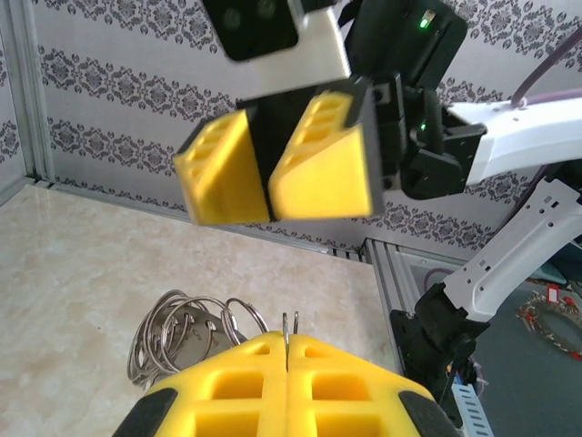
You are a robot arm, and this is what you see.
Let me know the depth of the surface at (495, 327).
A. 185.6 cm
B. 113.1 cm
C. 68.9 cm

C

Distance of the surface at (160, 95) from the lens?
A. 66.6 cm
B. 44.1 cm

A

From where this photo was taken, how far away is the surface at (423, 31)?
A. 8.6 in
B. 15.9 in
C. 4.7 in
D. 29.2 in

A

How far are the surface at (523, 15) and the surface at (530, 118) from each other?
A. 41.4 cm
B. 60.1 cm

A

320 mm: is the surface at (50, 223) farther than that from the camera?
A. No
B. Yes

B

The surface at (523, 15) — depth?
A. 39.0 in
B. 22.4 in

B

